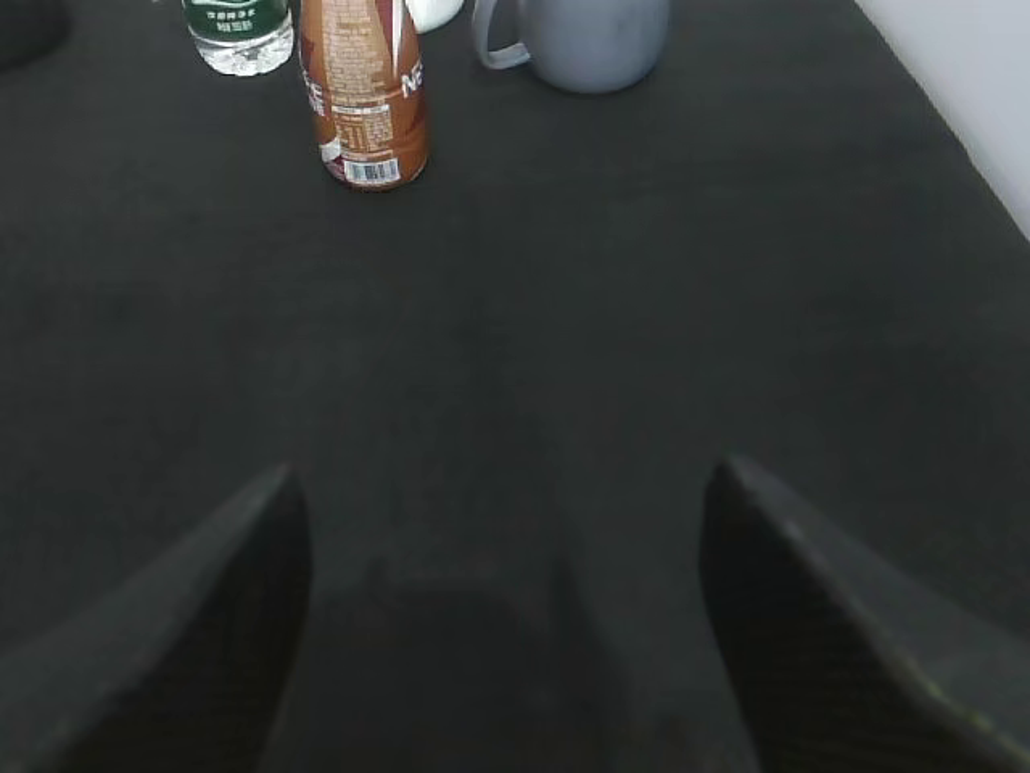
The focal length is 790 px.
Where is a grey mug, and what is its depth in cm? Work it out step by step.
Position in the image: (589, 36)
Endpoints: (473, 46), (663, 46)
Apparent size = 663 − 473 = 190 px
Physical size ≈ 10.2 cm
Depth = focal length × physical size ÷ apparent size = 790 × 10.2 ÷ 190 = 42.4 cm
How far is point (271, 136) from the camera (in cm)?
40.6
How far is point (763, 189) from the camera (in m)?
0.375
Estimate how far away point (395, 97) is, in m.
0.344
